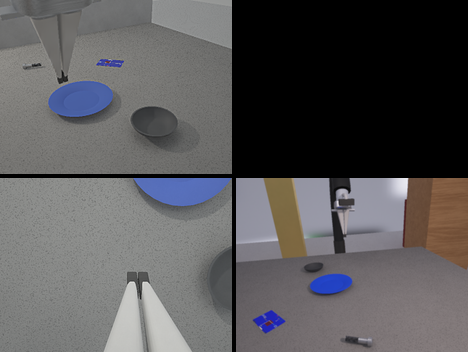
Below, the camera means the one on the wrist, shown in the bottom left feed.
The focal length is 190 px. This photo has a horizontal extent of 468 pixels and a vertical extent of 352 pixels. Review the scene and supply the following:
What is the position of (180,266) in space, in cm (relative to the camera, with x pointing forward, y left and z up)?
(28.0, -9.4, -0.2)

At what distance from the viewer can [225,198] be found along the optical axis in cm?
26.9

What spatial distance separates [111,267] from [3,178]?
189mm

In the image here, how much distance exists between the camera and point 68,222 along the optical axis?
271 millimetres

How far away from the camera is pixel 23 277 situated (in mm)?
280

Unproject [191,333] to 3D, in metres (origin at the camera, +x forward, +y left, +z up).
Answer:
(0.293, -0.114, -0.103)

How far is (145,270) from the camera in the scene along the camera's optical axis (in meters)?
0.28

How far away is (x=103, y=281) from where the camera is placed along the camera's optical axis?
28.2 centimetres

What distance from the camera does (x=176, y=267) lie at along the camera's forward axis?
11.02 inches

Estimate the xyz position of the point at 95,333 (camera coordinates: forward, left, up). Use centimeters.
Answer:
(29.1, 3.0, -10.2)

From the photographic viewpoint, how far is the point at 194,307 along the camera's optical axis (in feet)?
0.94

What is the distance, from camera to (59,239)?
10.78 inches

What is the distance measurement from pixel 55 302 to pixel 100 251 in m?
0.10

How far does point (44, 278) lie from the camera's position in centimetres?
28.0

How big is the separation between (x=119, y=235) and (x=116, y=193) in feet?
0.19
